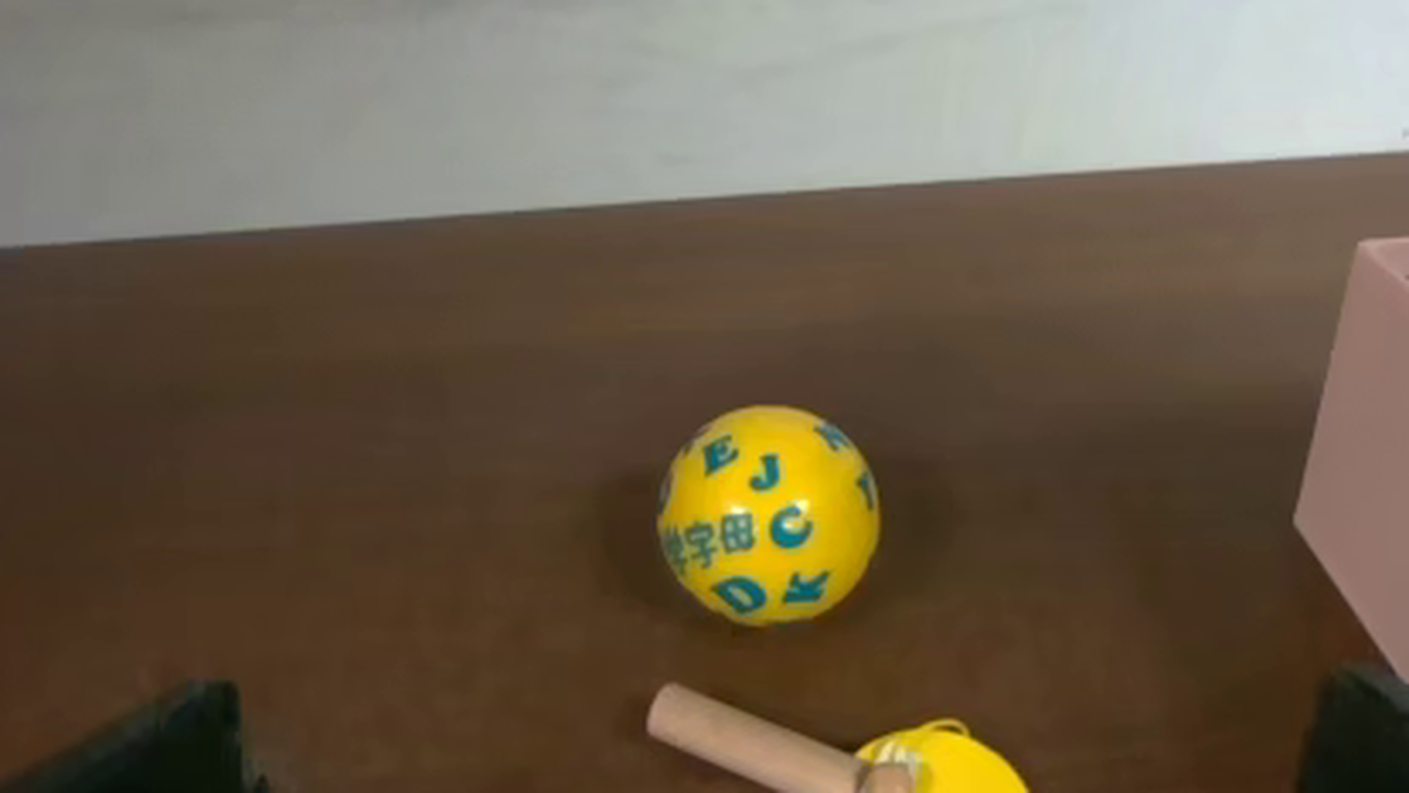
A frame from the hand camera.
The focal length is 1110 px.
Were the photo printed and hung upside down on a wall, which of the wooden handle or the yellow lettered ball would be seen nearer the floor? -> the yellow lettered ball
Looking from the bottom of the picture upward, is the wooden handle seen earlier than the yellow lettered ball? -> yes
